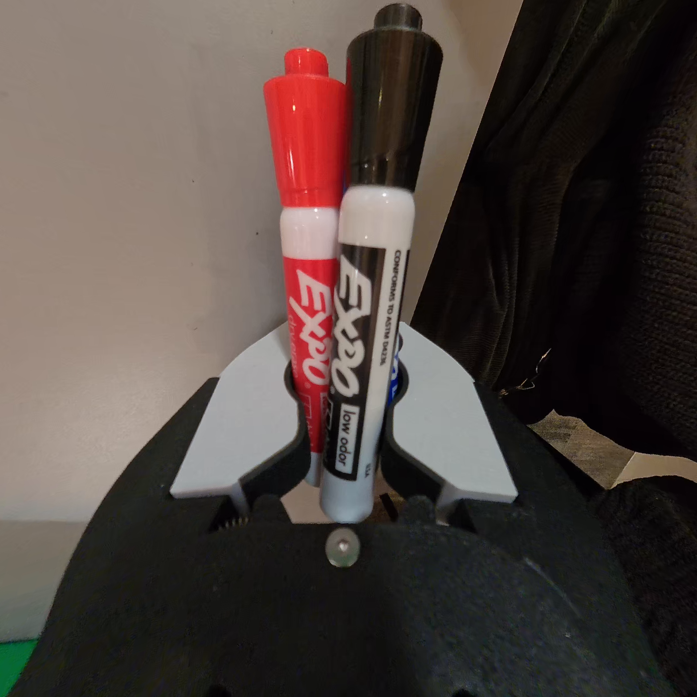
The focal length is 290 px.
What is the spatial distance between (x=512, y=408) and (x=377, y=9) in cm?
33.6

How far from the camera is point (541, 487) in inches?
2.50

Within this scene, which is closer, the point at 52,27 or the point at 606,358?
the point at 52,27

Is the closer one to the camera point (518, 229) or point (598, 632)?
point (598, 632)

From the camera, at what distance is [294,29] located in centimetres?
10.4

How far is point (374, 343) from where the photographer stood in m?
0.071

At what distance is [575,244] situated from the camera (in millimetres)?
224

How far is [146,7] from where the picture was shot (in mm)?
91

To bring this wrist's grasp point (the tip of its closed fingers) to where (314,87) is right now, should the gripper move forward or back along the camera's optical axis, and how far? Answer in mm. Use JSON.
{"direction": "back", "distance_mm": 86}

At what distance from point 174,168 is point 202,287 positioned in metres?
0.045

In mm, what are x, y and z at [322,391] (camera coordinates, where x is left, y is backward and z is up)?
(8, -91, -13)

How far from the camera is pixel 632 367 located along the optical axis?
200 millimetres

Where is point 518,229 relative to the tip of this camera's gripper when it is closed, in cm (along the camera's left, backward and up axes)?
(-13.9, -9.2, 8.7)

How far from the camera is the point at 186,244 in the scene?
11.9 centimetres

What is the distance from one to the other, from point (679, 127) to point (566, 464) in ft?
0.836

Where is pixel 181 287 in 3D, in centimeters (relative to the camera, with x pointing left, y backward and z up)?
(7.1, -12.4, 2.6)

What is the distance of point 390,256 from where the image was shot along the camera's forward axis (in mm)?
64

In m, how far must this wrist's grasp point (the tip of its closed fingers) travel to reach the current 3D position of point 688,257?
0.204

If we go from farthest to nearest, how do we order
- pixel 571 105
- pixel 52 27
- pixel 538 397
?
1. pixel 538 397
2. pixel 571 105
3. pixel 52 27

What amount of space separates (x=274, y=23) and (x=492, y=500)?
6.30 inches

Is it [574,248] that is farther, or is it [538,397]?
[538,397]

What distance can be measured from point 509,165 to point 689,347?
0.175m

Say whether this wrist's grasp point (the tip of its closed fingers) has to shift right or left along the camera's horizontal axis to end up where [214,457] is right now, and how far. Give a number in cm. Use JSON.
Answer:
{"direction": "left", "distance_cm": 3.0}

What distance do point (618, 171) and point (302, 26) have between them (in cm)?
22.5

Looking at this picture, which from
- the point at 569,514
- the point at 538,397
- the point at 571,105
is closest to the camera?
the point at 569,514

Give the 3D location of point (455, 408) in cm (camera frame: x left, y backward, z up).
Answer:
(-3.0, -8.3, -1.7)

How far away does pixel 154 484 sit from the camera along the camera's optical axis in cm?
6.4
